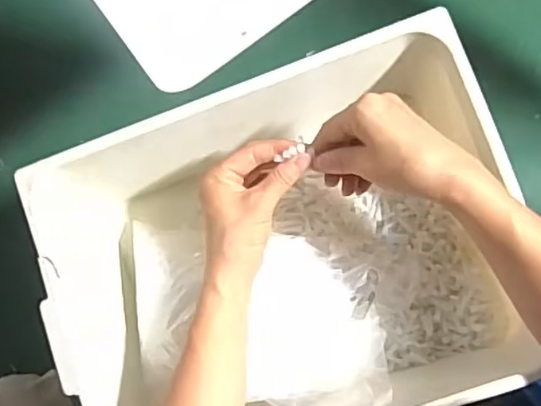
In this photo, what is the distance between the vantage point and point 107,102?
3.692ft

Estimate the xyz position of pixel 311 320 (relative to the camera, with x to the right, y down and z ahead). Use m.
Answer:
(0.036, 0.104, 0.520)

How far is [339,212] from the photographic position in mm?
539

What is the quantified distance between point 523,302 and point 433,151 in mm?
118

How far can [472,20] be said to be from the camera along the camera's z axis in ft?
3.576

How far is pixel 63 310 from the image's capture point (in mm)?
470

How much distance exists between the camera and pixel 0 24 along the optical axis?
110.3 centimetres

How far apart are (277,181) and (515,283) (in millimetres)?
191

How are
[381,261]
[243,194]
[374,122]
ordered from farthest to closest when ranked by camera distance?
[381,261] → [243,194] → [374,122]

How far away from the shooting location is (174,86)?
15.90 inches

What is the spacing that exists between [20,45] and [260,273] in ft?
2.642

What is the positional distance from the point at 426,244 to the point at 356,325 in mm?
95

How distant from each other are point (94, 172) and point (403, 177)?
306 mm

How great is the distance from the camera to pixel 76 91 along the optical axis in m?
1.122

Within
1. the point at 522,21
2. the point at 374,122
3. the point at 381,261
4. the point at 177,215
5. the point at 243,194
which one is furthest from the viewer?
the point at 522,21

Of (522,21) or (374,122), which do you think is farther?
(522,21)

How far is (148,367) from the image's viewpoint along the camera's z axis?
50.0 centimetres

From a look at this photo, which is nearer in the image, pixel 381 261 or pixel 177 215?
pixel 381 261

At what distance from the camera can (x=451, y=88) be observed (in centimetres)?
46.8

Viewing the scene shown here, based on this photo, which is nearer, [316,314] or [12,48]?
[316,314]

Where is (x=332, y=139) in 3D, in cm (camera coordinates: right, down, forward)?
(4.8, -4.7, 45.6)

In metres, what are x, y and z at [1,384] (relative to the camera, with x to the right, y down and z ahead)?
(-0.387, 0.263, 0.864)

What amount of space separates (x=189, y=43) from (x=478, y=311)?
1.043ft
